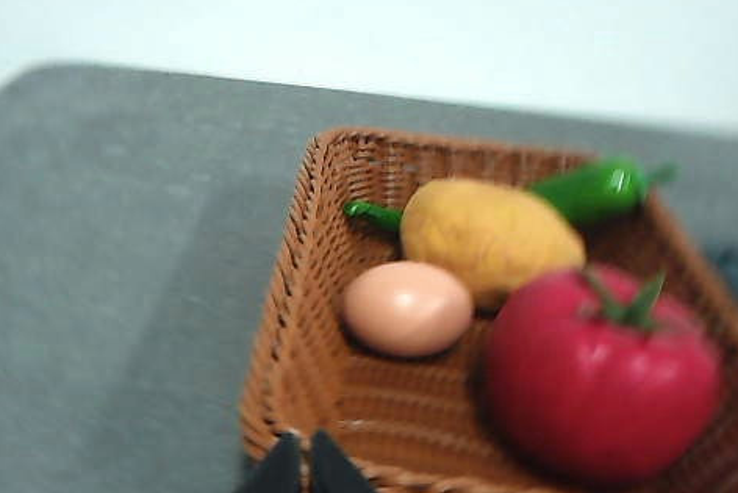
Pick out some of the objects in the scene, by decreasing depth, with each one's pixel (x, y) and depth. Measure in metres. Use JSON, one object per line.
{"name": "green pepper", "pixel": [591, 193], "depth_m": 0.382}
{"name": "yellow potato", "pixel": [494, 238], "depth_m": 0.336}
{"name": "brown egg", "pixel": [408, 309], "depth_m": 0.308}
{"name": "red tomato", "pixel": [591, 398], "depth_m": 0.242}

